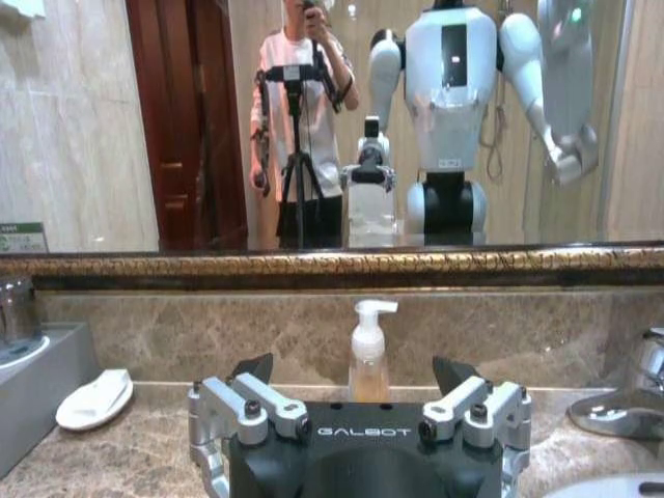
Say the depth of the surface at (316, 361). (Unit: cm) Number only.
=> 53.1
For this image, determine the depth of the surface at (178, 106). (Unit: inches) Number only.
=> 72.1
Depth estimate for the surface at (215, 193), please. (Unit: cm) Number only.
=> 193.9
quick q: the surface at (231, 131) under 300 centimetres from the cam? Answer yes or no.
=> Yes
